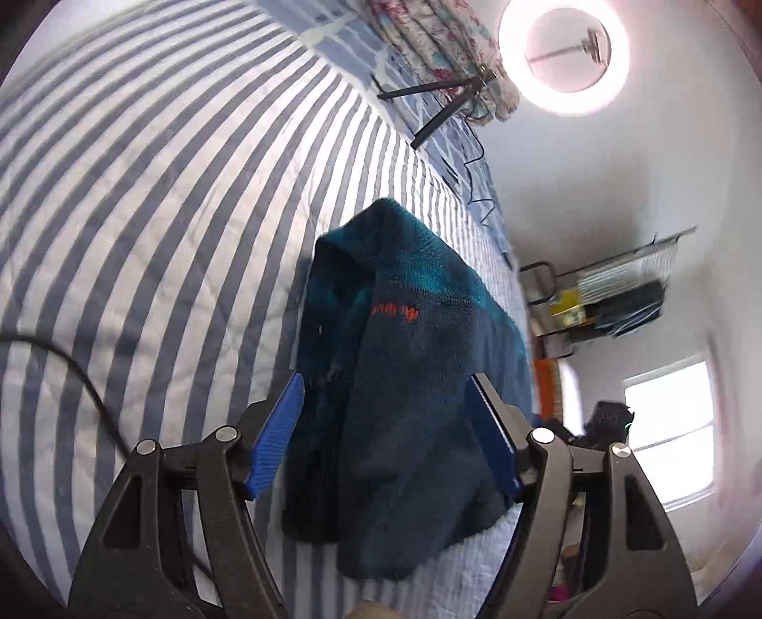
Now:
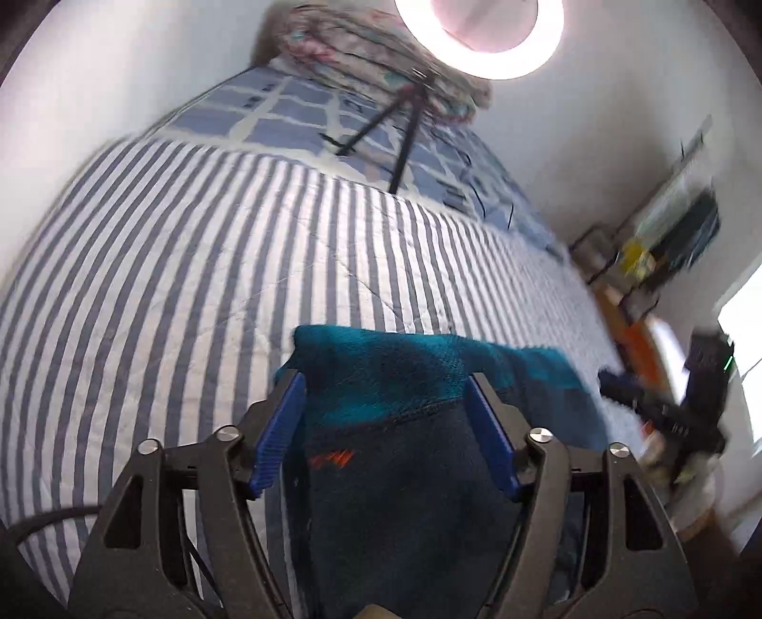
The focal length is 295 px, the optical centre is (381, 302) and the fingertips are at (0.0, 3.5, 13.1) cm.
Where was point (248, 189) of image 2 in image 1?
[316, 85]
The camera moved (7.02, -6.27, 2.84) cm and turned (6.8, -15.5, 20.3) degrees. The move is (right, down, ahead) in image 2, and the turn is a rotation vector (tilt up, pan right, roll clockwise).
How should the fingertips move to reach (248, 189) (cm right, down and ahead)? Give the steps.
Same point in image 1: (316, 85)
Lens distortion: too large to triangulate
Depth by eye ~ 27.2 cm
Right of the camera ~ -14.0 cm
Down from the camera ~ -12.0 cm
From the fingertips = (right, down, depth) - fingertips = (-14.0, -12.0, 27.2) - (0.0, 3.5, 13.1) = (-14.0, -15.5, 14.1) cm
If I closed now, would that point be between the fingertips? no
